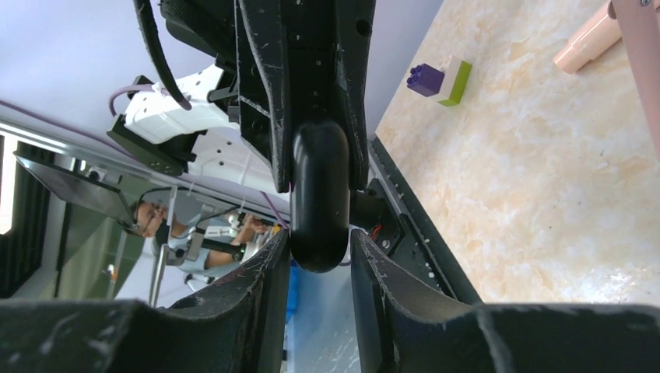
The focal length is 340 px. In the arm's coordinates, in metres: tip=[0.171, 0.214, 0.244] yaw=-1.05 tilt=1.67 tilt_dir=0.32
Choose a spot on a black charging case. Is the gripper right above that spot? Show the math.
Black charging case: pixel (319, 186)
Where the gripper would land: (648, 353)
Gap right in the image ≈ 0.027 m (measured parallel to the ground, though from here the point appears left of the landing spot)
Gap up in the image ≈ -0.005 m (measured parallel to the ground, though from here the point appears above the landing spot)
Image right, in the arm's axes = (cos(yaw), sin(yaw)) = (cos(-1.05), sin(-1.05)) = (0.498, -0.867)
Image up, in the arm's axes = (-sin(yaw), cos(yaw)) = (0.867, 0.498)
Move = gap right × image right + gap up × image up = 0.027 × (0.498, -0.867) + (-0.005) × (0.867, 0.498) = (0.009, -0.026) m
Target = tip + move = (0.171, 0.214) + (0.009, -0.026) = (0.180, 0.188) m
Distance to move = √(0.009² + (-0.026)²) = 0.028 m
Lined up (within 0.02 m)? 0.028 ≥ 0.02, so no
